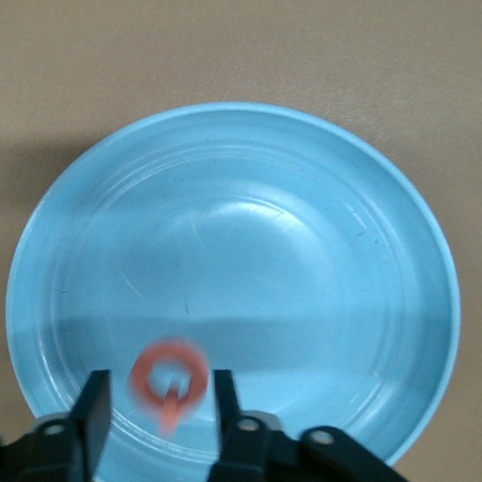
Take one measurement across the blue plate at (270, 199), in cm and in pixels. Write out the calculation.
Physical span ≈ 19.6 cm
Opposite edges: (7, 330), (452, 259)
Span in the image = √((452 - 7)² + (330 - 259)²) = 451 px
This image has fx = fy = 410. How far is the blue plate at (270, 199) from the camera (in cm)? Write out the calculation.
Depth = focal length · physical span / span in the image = 410 · 19.6 / 451 = 17.8 cm
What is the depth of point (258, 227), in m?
0.189
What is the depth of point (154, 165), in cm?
18.0
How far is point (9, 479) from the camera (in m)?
0.103
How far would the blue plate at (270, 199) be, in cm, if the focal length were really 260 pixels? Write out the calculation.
Depth = focal length · physical span / span in the image = 260 · 19.6 / 451 = 11.3 cm
